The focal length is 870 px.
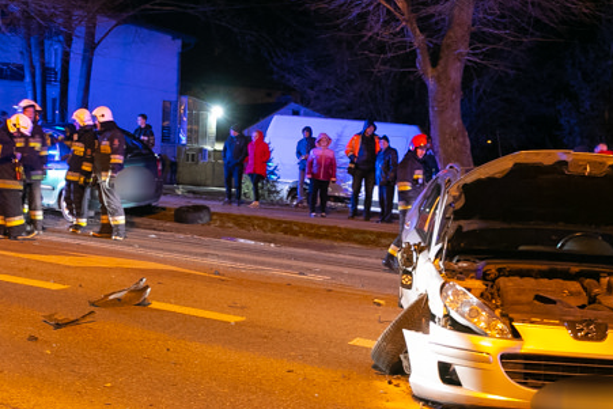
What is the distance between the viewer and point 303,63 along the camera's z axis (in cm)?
4321

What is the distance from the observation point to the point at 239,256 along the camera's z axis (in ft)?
43.8

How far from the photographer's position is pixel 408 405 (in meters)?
5.92

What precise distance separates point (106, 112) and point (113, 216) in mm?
1694

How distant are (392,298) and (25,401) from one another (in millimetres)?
5338

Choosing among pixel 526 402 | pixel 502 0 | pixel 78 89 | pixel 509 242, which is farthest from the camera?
pixel 78 89

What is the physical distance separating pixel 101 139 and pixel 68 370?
7624 mm

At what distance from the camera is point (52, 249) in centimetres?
1229

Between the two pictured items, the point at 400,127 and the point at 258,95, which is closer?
the point at 400,127

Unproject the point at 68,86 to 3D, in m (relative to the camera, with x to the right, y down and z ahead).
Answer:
(-10.22, -5.08, 36.98)

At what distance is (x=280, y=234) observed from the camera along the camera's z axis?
17744 mm

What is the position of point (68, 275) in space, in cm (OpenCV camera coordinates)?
(-283, 84, 1016)

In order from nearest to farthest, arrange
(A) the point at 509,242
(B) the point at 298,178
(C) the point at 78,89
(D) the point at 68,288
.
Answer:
(A) the point at 509,242 < (D) the point at 68,288 < (B) the point at 298,178 < (C) the point at 78,89

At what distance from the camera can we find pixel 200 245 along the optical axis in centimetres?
1431

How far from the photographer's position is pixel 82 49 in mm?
34756

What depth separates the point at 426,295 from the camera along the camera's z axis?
18.9 ft

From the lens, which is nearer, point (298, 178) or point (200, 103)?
point (298, 178)

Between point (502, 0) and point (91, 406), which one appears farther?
point (502, 0)

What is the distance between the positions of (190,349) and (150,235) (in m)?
8.22

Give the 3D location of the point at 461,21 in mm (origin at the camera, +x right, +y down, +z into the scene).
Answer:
(3285, -3903, 18995)

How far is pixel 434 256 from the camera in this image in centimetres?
625

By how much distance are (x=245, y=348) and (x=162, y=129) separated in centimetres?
3499

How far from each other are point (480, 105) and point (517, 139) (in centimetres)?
412
